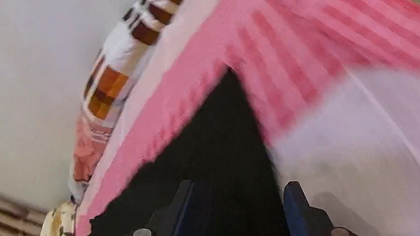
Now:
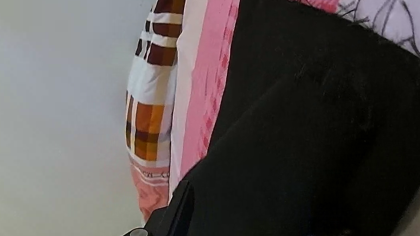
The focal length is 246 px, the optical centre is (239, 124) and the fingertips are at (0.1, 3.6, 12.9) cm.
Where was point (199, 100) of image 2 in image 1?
[160, 107]
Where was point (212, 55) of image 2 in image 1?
[185, 80]
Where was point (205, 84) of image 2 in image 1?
[169, 98]
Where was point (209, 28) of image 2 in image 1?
[191, 52]
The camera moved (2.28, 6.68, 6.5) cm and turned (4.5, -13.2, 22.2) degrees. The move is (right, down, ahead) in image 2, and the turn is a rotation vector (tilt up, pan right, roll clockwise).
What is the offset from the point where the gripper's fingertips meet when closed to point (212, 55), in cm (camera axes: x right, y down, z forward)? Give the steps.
Same point in image 1: (185, 80)
Lens distortion: small
With the camera's turn undone = (185, 80) rotated by (-4.5, 13.2, -22.2) degrees = (233, 112)
Shift in y = 112 − 55 = 57 px
Pixels from centre = 112 − 124 = -12 px
Depth = (focal length × move down − pixels from centre × move ahead) ÷ shift = (246 × 6.68 − (-12) × 6.5) ÷ 57 = (1643.28 − (-78)) ÷ 57 = 1721.28 ÷ 57 = 30.2 cm
Right of the camera ≈ -3.4 cm
Down from the camera ≈ -8.7 cm
From the fingertips = (right, down, depth) − fingertips = (-3.4, -8.7, 30.2) − (0.1, 3.6, 12.9) = (-3.5, -12.3, 17.3) cm
Would the fingertips close on that exact spot? no
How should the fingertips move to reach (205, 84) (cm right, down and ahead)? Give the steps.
Same point in image 1: (169, 98)
Lens distortion: small
With the camera's turn undone = (169, 98) rotated by (-4.5, 13.2, -22.2) degrees = (225, 134)
Shift in y = 134 − 84 = 50 px
Pixels from centre = 134 − 124 = 10 px
Depth = (focal length × move down − pixels from centre × move ahead) ÷ shift = (246 × 6.68 − 10 × 6.5) ÷ 50 = (1643.28 − 65) ÷ 50 = 1578.28 ÷ 50 = 31.6 cm
Right of the camera = (x − centre x) × depth ÷ focal length = (205 − 239) × 31.6 ÷ 246 = -4.4 cm
Down from the camera = (y − centre y) × depth ÷ focal length = (84 − 124) × 31.6 ÷ 246 = -5.1 cm
From the fingertips = (right, down, depth) − fingertips = (-4.4, -5.1, 31.6) − (0.1, 3.6, 12.9) = (-4.5, -8.7, 18.7) cm
Would the fingertips close on that exact spot? no
